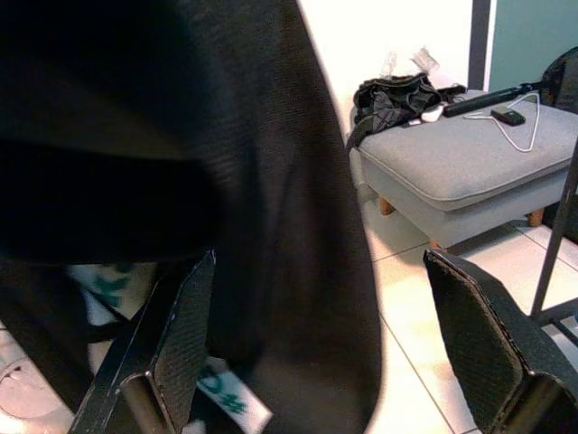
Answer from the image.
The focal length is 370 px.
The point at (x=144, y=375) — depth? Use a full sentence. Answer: The camera's distance to the point at (x=144, y=375) comes out to 6.7 cm.
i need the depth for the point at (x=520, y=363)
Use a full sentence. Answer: The point at (x=520, y=363) lies at roughly 6.8 cm from the camera.
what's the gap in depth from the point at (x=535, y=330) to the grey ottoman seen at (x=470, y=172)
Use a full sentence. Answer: Taking the point at (x=535, y=330) as the reference, the grey ottoman seen at (x=470, y=172) is farther away by 79.3 cm.
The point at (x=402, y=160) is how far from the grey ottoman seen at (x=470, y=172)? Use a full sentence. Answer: The real-world distance between the grey ottoman seen at (x=470, y=172) and the point at (x=402, y=160) is approximately 17.3 cm.
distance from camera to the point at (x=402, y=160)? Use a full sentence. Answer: The range from the camera to the point at (x=402, y=160) is 97.3 cm.
